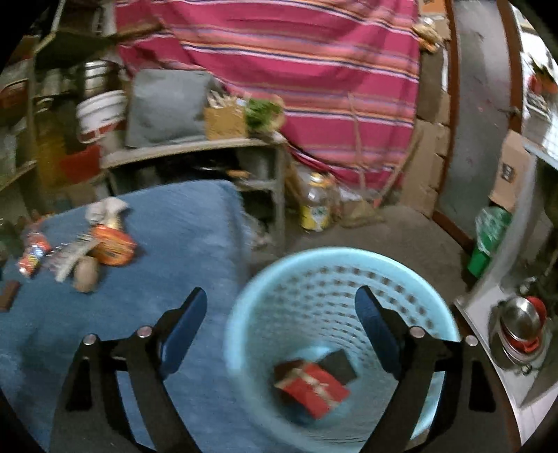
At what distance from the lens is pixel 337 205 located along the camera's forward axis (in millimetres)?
1282

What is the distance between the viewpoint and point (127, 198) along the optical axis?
0.417 meters

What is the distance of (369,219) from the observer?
1.265 metres

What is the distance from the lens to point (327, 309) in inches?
12.80

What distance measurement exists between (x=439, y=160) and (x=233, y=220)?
145.6 cm

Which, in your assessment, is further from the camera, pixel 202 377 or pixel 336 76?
pixel 336 76

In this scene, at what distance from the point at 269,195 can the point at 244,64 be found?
0.703 metres

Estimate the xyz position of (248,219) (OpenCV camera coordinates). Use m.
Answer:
(-0.150, -0.045, 1.015)

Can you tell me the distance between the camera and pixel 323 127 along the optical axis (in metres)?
1.131

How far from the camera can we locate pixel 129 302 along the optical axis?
7.79 inches

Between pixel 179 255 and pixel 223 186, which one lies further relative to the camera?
pixel 223 186

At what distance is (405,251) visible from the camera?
1.051 m

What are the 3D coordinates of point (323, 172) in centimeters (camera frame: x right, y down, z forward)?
(26.5, -34.3, 126.5)

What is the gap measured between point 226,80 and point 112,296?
1081 millimetres

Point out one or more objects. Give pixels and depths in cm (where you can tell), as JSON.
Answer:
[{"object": "oil bottle", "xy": [317, 206], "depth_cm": 108.8}, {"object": "light blue perforated basket", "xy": [335, 275], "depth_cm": 29.1}, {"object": "gold band", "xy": [314, 385]}, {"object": "green bag", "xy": [490, 237]}]

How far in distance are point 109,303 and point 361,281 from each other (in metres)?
0.342

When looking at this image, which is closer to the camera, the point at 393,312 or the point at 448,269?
the point at 393,312

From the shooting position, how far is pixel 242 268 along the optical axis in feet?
1.053
